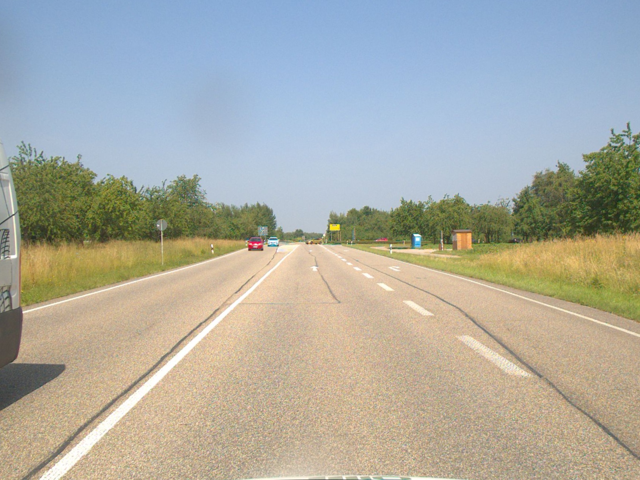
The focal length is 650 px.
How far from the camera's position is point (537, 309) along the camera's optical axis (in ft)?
46.5

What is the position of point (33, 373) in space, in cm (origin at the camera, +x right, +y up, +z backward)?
(-287, -127, -649)

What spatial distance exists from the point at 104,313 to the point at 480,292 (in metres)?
10.5

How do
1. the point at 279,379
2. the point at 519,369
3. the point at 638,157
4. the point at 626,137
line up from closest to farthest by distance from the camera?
the point at 279,379, the point at 519,369, the point at 638,157, the point at 626,137

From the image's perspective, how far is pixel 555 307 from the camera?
1457 cm

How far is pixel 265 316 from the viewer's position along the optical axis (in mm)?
13183

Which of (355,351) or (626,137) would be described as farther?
(626,137)

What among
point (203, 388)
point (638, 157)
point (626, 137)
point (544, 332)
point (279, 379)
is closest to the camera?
point (203, 388)

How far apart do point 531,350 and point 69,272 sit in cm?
617

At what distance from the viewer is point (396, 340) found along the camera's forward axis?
32.7 feet

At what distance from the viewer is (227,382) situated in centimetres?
711

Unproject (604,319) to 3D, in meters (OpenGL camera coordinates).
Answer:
(5.53, -1.46, -12.54)

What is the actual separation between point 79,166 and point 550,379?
2303 inches

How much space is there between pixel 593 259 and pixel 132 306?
1586 cm

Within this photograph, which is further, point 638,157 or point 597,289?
point 638,157

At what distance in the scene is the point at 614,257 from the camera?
21.7 metres

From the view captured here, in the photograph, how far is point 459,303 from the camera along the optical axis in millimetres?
15603

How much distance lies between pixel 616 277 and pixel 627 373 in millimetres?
12174

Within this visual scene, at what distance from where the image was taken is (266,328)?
1137 centimetres

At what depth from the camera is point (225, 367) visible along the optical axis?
7.93m

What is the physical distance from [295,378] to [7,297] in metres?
3.13

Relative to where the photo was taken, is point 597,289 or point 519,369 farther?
point 597,289

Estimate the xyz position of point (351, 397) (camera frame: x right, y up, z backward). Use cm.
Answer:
(31, -149, -640)
